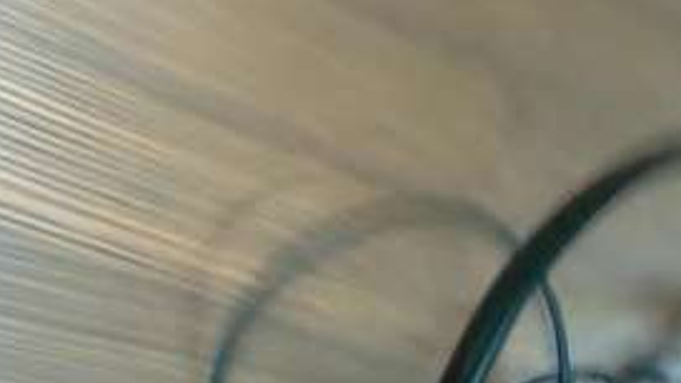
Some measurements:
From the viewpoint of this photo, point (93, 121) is 24.1 cm away.
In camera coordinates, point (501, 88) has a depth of 28.5 cm.
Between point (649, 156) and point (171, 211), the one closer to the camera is point (171, 211).
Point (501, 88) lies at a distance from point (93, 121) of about 13.6 cm.
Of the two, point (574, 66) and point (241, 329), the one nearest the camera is point (241, 329).
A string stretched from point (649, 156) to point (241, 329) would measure 16.7 cm.
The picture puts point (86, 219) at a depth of 23.9 cm.
